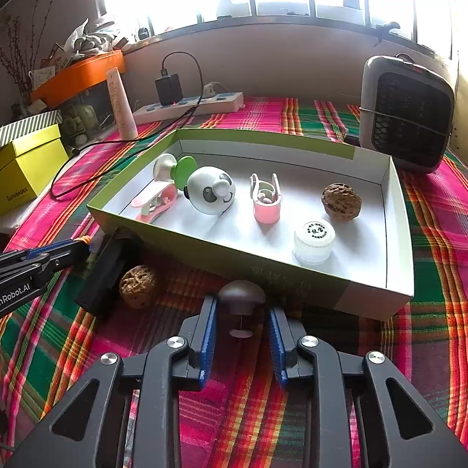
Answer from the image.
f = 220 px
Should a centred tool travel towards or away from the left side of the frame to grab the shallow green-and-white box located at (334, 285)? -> away from
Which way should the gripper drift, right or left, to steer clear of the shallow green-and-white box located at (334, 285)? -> left
